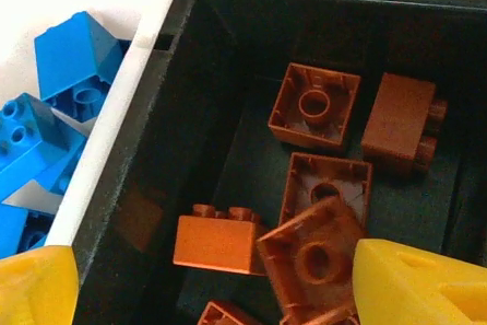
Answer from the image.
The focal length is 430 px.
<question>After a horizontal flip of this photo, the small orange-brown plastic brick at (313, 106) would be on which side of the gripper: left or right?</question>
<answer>left</answer>
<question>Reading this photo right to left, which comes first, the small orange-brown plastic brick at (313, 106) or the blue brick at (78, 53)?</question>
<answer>the small orange-brown plastic brick</answer>
